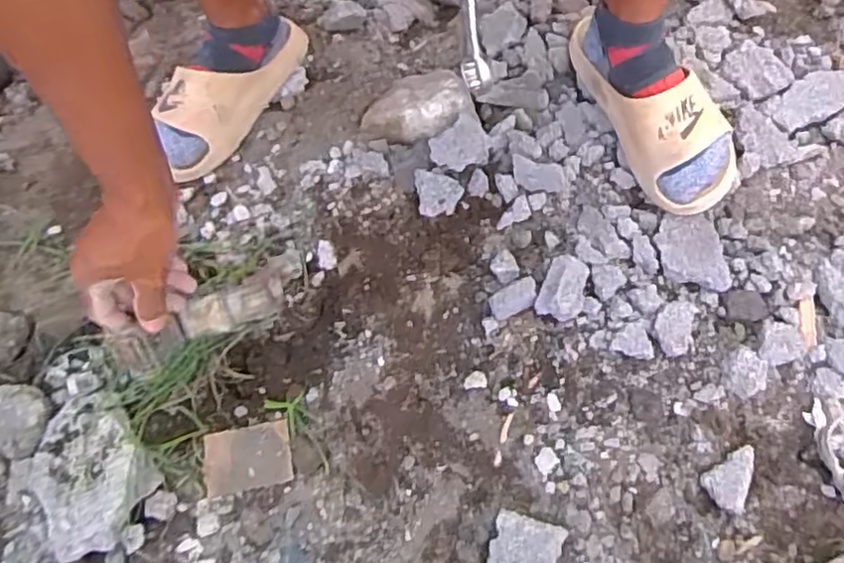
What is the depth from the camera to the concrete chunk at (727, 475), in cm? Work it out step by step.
Opposite edges: (740, 447), (740, 514)
Physical size parallel to the image plane ≈ 6.2 cm
Apparent size = 514 - 447 = 67 px
Focal length ≈ 670 px
Distance from the camera = focal length * physical size / apparent size = 670 * 6.2 / 67 = 62.0 cm
